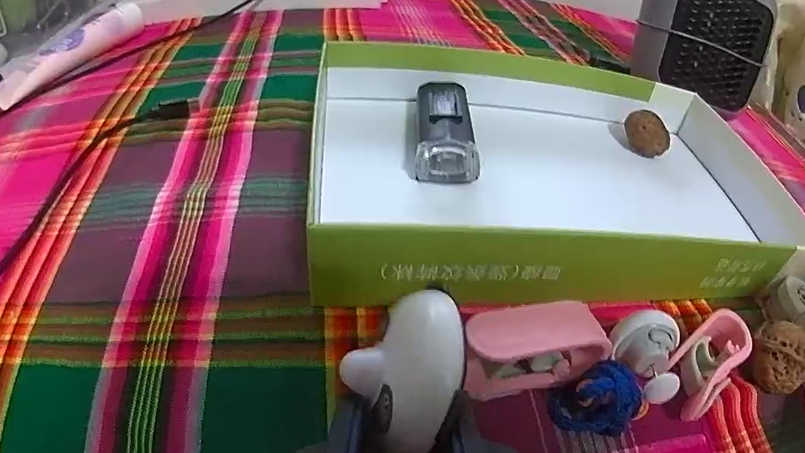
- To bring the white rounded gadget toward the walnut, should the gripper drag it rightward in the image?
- yes
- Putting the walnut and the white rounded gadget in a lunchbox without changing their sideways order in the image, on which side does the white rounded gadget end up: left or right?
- left
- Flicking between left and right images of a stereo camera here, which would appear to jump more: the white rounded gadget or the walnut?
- the white rounded gadget
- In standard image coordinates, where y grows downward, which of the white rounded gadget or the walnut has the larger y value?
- the white rounded gadget
